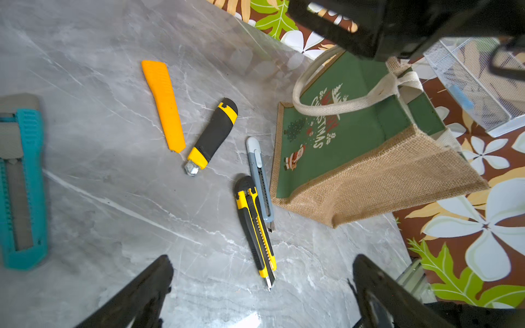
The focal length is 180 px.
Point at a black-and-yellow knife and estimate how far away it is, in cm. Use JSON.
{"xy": [248, 205], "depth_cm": 28.8}
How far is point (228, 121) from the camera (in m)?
0.32
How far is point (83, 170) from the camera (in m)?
0.20
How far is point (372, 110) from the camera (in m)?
0.22
